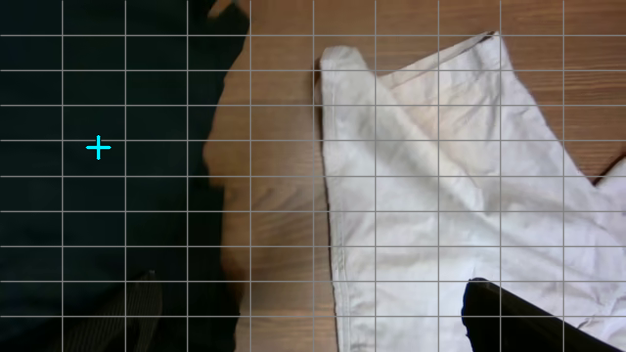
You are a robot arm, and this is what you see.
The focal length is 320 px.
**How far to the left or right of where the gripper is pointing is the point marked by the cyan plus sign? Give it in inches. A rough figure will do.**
Left: 8 in

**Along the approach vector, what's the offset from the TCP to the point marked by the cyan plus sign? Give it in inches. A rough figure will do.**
8 in

